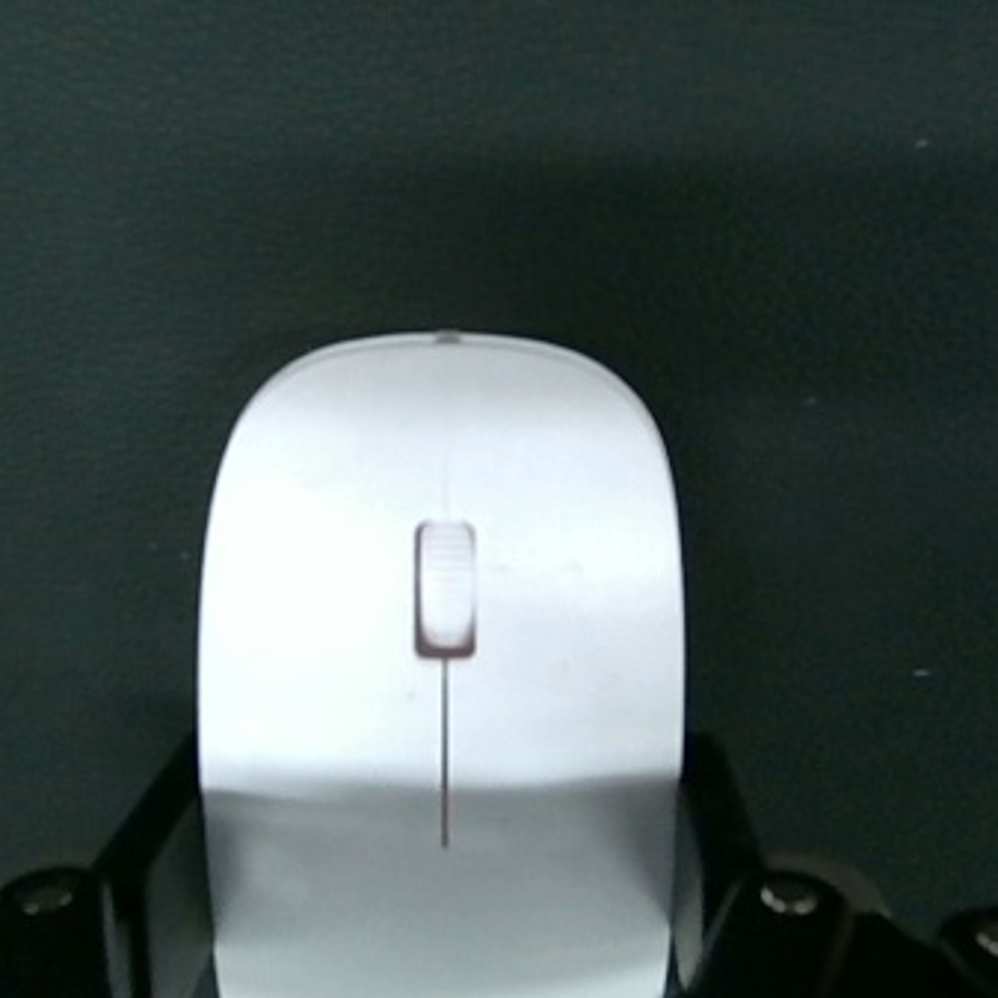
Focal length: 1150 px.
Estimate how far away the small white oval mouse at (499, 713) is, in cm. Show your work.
Physical size ≈ 5.6 cm
Endpoints: (199, 713), (682, 713)
Apparent size = 682 - 199 = 483 px
Depth = focal length * physical size / apparent size = 1150 * 5.6 / 483 = 13.3 cm
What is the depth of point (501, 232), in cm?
15.3
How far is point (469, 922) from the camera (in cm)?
13.5
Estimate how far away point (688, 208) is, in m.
0.152
